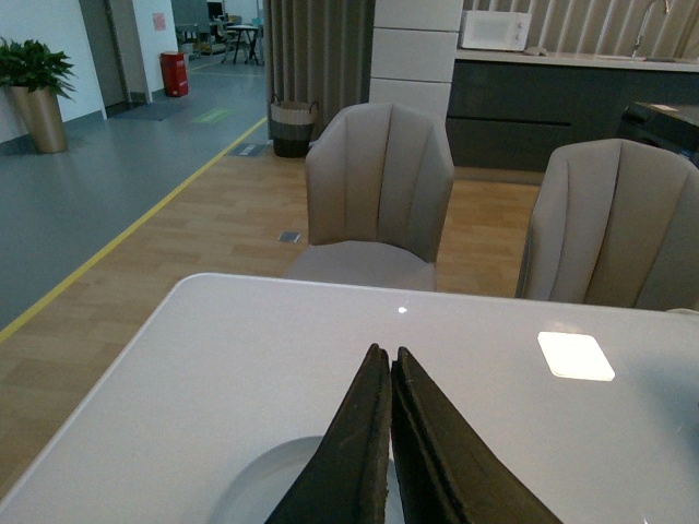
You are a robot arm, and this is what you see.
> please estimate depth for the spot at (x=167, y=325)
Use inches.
26.4 in.
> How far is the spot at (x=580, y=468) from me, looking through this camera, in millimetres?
470 mm.
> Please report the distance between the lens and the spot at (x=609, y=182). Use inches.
37.6 in.
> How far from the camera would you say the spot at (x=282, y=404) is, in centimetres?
53.7 cm.
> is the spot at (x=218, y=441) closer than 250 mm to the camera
No.
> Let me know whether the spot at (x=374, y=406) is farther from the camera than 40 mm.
Yes.
